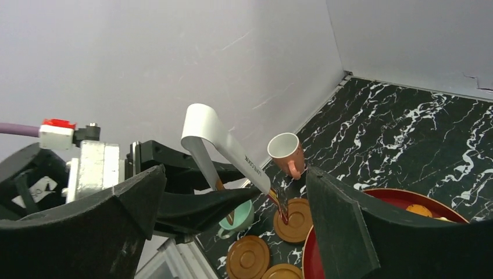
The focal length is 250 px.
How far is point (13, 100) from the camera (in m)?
0.420
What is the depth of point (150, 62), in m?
0.521
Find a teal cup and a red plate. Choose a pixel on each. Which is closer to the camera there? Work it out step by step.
Teal cup: pixel (242, 222), depth ≈ 57.6 cm
Red plate: pixel (401, 197), depth ≈ 50.6 cm
Depths: 50.6 < 57.6
Closer to the camera: red plate
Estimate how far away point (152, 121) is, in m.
0.566
